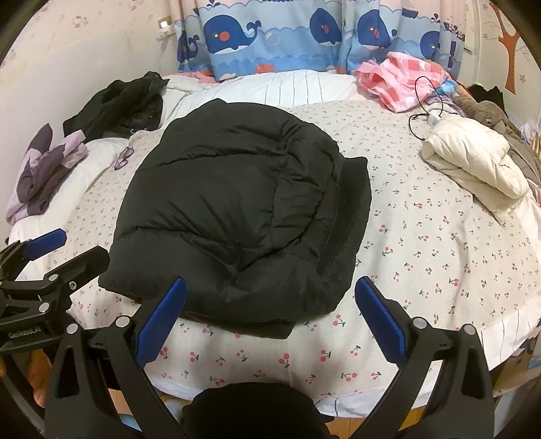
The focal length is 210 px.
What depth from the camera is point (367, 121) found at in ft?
1.666

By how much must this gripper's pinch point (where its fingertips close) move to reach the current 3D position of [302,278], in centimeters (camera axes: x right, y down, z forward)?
(2.7, 1.3, 4.2)

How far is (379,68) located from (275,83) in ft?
1.414

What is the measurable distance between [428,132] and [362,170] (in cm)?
44.2

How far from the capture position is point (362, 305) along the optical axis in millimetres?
94

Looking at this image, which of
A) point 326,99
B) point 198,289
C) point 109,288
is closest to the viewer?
point 198,289

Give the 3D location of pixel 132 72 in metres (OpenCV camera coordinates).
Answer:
(-0.917, -0.990, 0.900)

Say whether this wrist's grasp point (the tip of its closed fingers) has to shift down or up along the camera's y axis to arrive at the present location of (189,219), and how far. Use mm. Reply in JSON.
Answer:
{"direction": "up", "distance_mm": 37}

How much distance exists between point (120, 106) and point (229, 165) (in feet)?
2.607

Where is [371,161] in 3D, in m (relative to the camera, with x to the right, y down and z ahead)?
(0.214, -0.122, 0.385)

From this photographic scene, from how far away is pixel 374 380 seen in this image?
15.5cm

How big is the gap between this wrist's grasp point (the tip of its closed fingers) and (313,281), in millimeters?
62

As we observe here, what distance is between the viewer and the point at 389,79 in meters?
0.524

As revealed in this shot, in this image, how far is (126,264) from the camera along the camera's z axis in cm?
15.9

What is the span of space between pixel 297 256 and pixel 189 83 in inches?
41.59

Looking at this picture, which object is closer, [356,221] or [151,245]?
[151,245]

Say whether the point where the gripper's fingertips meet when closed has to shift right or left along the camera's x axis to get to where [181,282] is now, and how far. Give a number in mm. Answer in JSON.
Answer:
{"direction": "left", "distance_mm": 49}

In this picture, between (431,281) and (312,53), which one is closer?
(431,281)

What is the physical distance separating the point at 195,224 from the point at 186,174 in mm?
60

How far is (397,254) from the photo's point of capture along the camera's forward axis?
9.52 inches

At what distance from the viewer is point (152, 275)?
0.149 m

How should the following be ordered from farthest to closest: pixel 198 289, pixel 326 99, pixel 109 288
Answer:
pixel 326 99, pixel 109 288, pixel 198 289

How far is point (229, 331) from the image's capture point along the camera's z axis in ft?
0.716

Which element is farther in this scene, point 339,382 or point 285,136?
point 285,136

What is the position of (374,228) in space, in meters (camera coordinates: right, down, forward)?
(0.154, 0.013, 0.276)

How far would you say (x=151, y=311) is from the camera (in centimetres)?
7.5

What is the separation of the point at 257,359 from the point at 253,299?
10.3 centimetres
